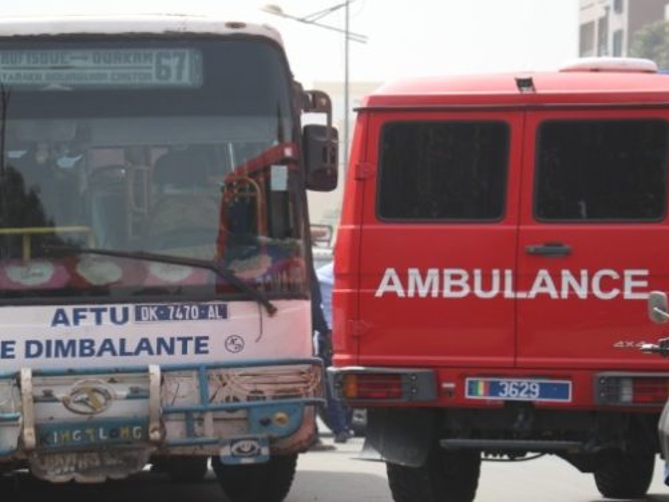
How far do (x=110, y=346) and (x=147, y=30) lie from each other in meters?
1.71

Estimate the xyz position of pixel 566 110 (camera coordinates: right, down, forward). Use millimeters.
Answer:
(1195, -723, 10616)

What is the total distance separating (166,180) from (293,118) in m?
0.78

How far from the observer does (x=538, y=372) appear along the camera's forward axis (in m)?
10.6

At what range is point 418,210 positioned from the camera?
10.8 meters

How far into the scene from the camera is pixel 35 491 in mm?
14580

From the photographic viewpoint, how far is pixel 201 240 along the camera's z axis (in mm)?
11002

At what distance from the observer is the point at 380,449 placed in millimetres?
10969

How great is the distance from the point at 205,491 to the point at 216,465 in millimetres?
1582

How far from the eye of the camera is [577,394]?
34.4 feet

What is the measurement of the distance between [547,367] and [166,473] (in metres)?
5.34

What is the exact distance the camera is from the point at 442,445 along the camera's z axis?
10656 millimetres

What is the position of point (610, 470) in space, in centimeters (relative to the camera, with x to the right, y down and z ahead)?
(172, 137, 1285)

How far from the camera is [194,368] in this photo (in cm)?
1085

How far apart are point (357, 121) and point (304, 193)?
72 centimetres

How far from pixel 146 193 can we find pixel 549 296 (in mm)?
2205

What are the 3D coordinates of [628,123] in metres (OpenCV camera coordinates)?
(1.50, -0.65, 10.57)

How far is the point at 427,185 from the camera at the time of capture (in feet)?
35.4
